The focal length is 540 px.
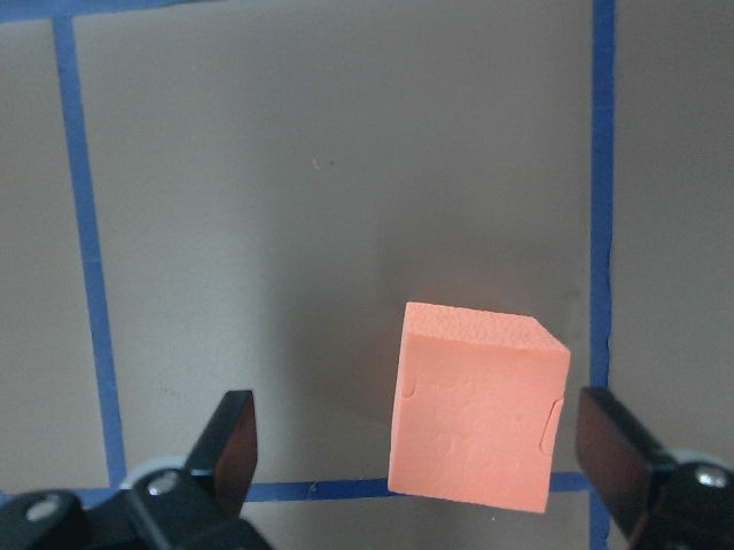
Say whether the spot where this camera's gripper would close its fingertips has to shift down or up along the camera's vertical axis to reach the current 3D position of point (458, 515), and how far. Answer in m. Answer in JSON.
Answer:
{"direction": "down", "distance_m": 0.083}

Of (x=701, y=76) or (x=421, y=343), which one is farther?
(x=701, y=76)

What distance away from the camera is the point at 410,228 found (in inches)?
9.89

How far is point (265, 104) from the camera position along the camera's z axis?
24.8 centimetres

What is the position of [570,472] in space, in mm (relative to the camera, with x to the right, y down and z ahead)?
(95, 98, 262)

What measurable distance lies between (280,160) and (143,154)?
0.066 metres

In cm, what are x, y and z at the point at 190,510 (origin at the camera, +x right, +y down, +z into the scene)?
(-3.1, 4.0, 9.0)

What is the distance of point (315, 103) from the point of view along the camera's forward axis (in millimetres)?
246

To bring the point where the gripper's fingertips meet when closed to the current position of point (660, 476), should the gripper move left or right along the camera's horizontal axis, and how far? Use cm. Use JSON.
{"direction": "right", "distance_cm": 4.4}

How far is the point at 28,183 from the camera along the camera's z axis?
0.259 m

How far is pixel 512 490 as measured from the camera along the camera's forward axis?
0.656 ft

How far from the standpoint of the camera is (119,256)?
26.1 cm

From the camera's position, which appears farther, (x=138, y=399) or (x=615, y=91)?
(x=138, y=399)

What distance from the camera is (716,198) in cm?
24.2

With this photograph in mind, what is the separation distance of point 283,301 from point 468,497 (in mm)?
121

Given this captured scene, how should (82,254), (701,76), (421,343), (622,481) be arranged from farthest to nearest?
(82,254)
(701,76)
(421,343)
(622,481)

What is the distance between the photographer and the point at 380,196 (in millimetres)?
250

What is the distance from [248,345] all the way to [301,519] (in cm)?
9.4

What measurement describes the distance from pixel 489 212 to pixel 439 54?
74 millimetres

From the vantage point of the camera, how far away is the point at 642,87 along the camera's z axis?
9.34 inches

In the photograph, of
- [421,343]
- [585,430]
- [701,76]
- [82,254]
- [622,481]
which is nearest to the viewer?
[622,481]

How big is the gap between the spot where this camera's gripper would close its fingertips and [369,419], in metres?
0.112

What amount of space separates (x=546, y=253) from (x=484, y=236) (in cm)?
3.0

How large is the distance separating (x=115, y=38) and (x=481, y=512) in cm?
28.8

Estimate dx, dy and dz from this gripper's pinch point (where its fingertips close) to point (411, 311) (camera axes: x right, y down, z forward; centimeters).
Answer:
(0.4, -2.2, 7.9)

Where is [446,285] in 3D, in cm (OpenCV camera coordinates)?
(3.3, 0.6, 25.4)
